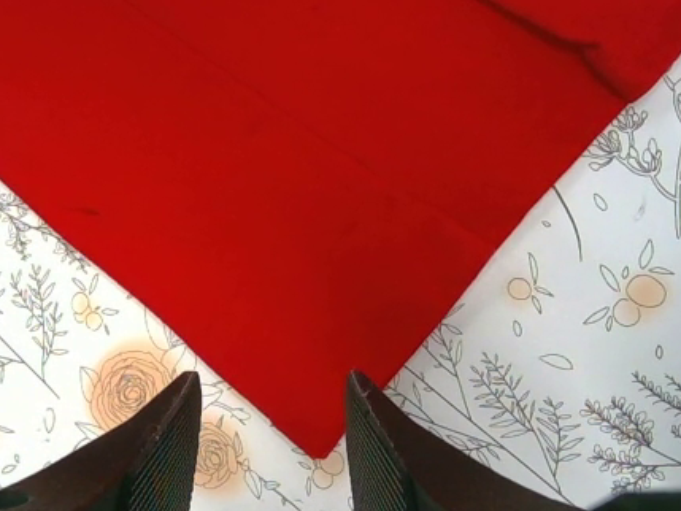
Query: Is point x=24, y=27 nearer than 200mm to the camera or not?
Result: no
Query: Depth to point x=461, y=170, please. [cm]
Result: 24.2cm
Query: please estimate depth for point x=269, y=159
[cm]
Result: 25.4cm
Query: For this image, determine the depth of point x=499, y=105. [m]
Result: 0.242m
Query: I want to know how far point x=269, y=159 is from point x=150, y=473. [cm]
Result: 18.3cm
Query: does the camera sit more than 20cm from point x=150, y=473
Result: no
